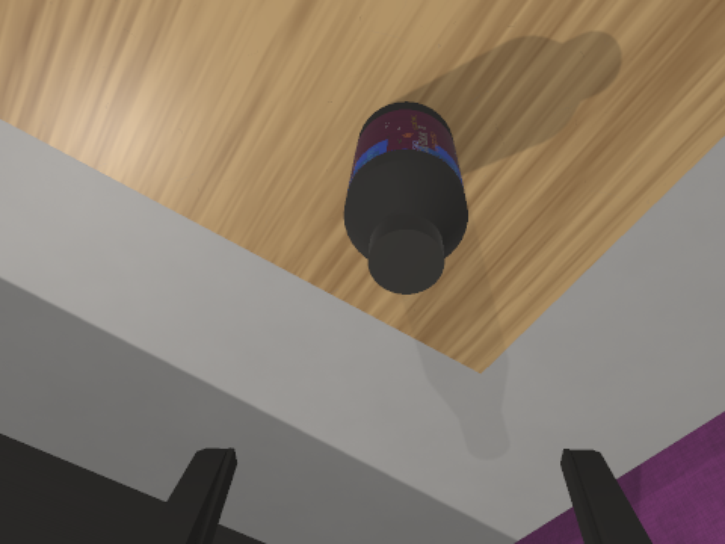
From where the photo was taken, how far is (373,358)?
407 millimetres

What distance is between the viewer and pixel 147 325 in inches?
15.83

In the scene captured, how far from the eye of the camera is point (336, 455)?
1.534ft

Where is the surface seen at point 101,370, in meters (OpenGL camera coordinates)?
(-0.192, -0.073, -0.429)

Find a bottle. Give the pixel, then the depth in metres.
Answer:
(405,197), 0.224 metres

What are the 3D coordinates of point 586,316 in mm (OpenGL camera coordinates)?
(156, -31, -374)

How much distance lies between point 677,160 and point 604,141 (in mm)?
46

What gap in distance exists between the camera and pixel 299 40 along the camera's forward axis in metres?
0.29

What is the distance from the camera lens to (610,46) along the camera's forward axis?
279 millimetres

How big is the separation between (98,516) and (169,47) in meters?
0.50

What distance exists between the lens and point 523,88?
29.4cm

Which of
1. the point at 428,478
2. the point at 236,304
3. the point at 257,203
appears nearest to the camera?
the point at 257,203

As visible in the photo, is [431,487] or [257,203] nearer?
[257,203]

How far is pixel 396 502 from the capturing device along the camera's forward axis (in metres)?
0.50

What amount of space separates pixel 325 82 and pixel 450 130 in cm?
7.4

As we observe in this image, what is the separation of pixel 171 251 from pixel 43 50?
0.13 m

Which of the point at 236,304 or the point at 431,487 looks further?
the point at 431,487

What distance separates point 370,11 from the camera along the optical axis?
11.01 inches
